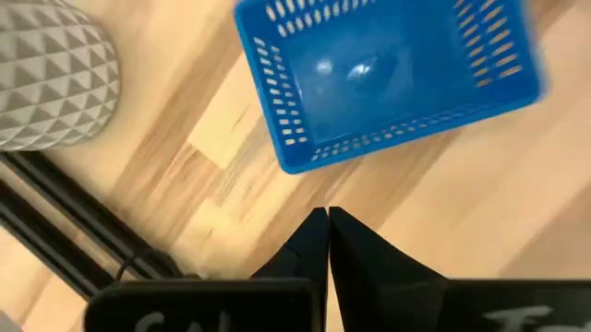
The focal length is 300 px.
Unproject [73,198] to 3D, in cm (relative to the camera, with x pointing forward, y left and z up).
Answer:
(27.1, 20.6, -2.7)

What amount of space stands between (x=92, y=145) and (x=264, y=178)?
0.563 ft

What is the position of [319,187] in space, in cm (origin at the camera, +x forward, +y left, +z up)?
(24.5, -1.7, -1.5)

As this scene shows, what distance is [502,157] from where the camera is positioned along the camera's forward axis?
0.713ft

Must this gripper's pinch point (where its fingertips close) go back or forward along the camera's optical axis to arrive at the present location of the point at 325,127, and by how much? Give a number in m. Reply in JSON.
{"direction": "forward", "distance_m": 0.129}

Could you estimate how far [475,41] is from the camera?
207 millimetres

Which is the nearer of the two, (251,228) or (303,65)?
(303,65)

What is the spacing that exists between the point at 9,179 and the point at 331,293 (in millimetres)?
340

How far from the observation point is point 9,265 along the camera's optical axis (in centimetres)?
31.3

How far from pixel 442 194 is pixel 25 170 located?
14.56 inches

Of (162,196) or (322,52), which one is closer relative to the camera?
(322,52)

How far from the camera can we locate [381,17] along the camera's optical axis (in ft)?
0.733

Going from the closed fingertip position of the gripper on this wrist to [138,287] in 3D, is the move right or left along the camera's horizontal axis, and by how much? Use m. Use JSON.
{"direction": "left", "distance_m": 0.029}

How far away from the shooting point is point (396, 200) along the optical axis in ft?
0.769

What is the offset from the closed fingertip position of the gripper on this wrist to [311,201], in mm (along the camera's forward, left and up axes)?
(138, -1, -8)

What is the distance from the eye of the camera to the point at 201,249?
270mm

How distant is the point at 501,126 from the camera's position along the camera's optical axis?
0.707ft

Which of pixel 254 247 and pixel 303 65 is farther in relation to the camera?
pixel 254 247

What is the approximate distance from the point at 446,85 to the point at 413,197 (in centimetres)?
8.8

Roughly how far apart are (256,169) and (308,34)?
0.116 m

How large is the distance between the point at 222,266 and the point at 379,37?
23.2 cm

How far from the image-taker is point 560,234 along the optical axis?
8.47 inches

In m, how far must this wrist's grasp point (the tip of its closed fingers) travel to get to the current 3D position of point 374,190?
0.137

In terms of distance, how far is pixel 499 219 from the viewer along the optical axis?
22.2 centimetres

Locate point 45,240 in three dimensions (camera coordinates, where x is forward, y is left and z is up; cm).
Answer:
(28.3, 24.2, -6.8)
